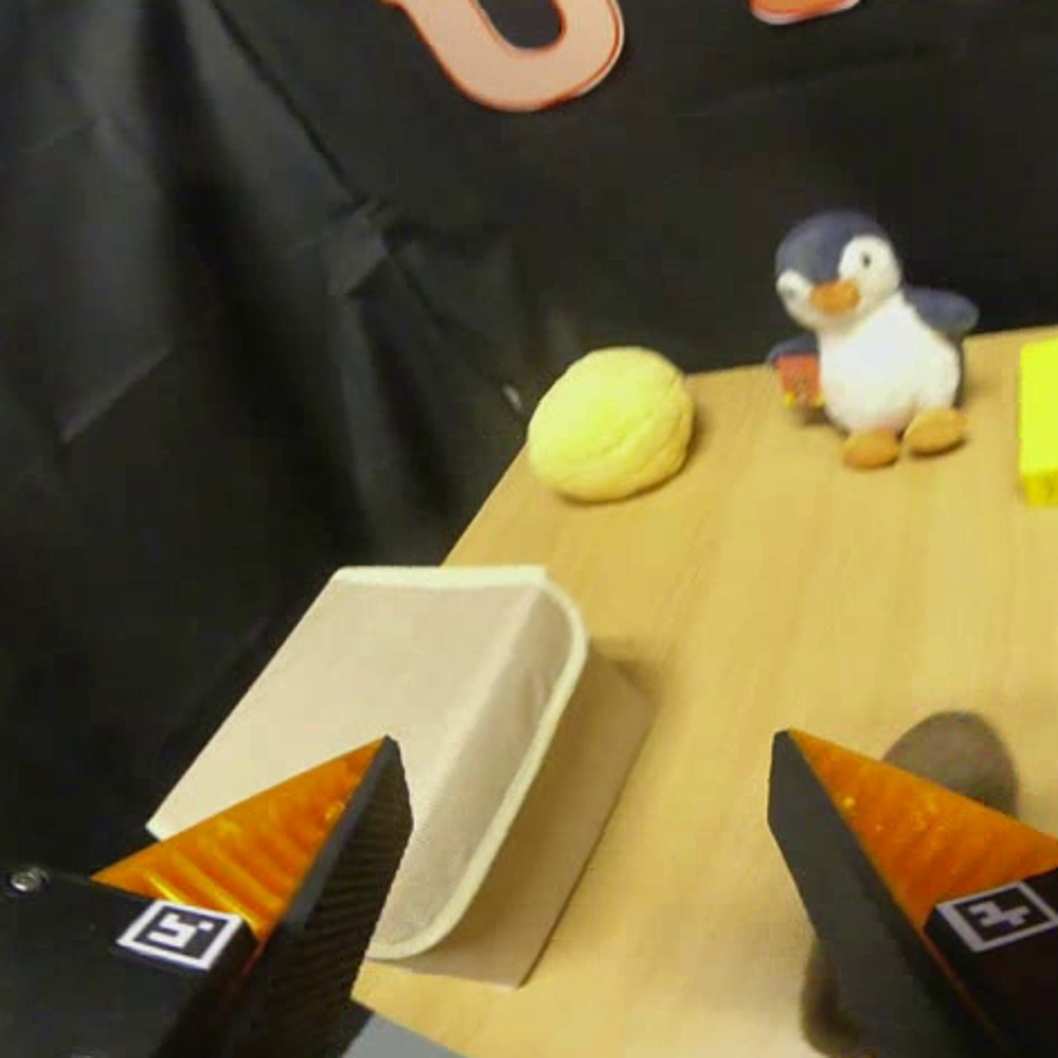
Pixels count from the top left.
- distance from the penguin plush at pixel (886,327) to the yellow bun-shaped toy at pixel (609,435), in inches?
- Roughly 10.5 inches in a straight line.
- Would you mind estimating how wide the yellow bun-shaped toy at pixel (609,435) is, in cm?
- Roughly 15.2 centimeters.
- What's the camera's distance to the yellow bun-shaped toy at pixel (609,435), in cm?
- It's roughly 66.2 centimeters from the lens.
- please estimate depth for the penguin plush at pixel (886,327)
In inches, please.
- The camera is 21.2 inches from the penguin plush at pixel (886,327).
